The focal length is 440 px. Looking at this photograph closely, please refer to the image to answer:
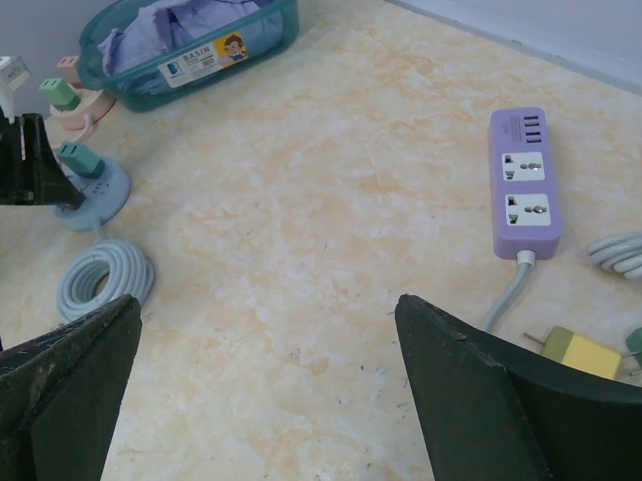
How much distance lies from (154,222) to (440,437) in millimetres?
484

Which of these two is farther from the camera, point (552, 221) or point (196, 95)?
point (196, 95)

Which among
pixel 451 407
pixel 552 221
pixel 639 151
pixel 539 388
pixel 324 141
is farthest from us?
pixel 324 141

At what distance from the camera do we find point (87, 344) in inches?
4.00

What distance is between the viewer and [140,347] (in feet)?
1.429

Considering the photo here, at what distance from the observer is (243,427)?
1.215ft

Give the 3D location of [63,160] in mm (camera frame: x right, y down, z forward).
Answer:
(-328, -102, 524)

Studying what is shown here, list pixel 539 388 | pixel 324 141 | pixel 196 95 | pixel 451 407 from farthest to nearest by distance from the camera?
pixel 196 95 > pixel 324 141 > pixel 451 407 > pixel 539 388

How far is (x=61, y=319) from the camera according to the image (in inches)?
18.86

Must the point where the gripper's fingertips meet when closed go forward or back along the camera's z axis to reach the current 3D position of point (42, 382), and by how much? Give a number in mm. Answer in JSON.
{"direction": "back", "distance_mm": 67}

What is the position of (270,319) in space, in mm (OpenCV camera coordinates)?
(-50, 77, 421)

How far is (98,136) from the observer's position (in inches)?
25.97

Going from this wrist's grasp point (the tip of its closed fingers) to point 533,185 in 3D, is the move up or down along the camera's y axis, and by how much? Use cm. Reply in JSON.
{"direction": "up", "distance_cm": 7.0}

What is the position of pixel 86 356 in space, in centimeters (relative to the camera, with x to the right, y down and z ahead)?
(-5.7, 2.8, 10.0)

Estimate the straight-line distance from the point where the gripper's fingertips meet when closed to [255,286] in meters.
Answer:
0.304

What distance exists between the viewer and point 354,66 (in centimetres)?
60.3

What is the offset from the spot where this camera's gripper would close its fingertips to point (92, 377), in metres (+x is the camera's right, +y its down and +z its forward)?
(-0.040, 0.013, -0.044)

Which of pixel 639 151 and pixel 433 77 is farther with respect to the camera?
pixel 433 77

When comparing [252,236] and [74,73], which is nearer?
[252,236]

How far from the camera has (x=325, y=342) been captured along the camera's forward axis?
397mm

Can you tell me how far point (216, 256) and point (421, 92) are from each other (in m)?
0.319

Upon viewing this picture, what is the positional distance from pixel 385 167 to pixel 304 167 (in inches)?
3.79

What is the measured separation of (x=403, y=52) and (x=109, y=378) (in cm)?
58.6

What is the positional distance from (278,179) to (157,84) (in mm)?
266

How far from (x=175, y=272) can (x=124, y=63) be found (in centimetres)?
36.6

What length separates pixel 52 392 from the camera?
84mm

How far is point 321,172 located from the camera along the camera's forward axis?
1.673 feet
